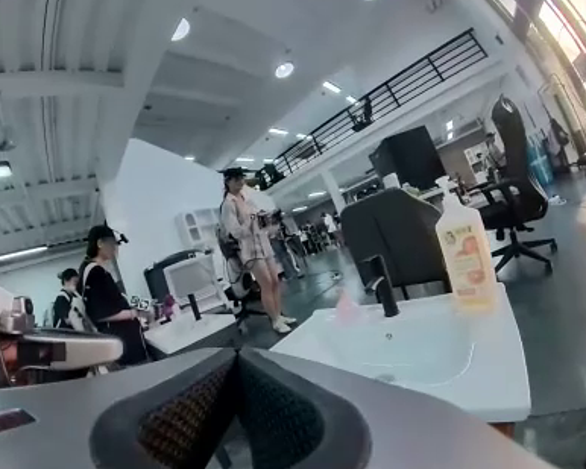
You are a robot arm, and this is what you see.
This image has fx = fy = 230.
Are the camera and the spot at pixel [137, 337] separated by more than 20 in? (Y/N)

Y

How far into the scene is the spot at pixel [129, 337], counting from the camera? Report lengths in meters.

1.069 m from the camera.

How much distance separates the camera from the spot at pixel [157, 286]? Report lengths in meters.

Roughly 2.478 m from the viewpoint.

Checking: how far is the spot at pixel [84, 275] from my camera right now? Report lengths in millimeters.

Around 1016 mm.

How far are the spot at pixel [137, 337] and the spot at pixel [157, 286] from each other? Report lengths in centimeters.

roughly 157.3 cm

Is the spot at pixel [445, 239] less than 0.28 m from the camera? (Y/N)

N

